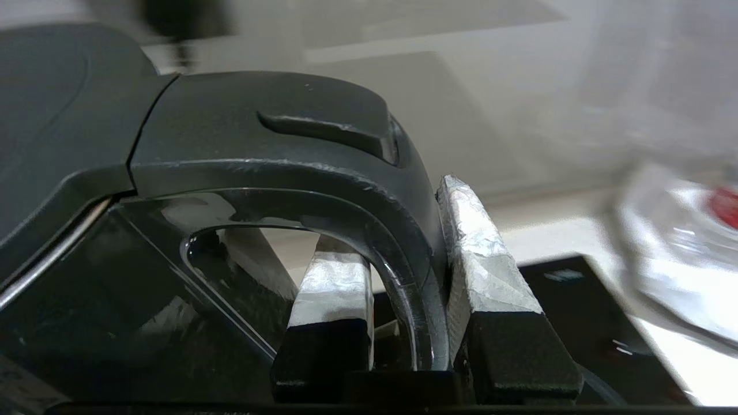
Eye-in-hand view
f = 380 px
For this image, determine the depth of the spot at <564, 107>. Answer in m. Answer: 0.362 m
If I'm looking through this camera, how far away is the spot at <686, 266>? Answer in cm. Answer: 37.6 cm
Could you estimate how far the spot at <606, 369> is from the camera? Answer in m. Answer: 0.350 m
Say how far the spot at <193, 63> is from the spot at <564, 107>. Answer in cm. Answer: 32.8 cm
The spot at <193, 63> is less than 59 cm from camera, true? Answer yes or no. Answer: Yes
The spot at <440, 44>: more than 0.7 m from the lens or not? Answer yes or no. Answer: No
